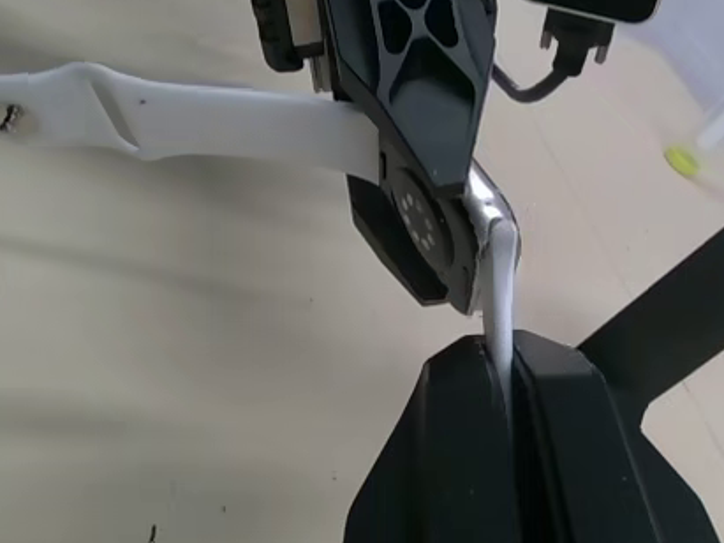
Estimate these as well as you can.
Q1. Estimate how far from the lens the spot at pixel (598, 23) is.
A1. 19.8 cm.

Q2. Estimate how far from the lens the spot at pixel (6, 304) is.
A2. 19.4 cm.

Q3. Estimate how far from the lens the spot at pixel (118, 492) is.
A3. 17.5 cm.

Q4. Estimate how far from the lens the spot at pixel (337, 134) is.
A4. 12.8 cm.

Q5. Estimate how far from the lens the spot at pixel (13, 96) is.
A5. 13.1 cm.

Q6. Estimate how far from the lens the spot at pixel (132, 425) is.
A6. 18.9 cm.

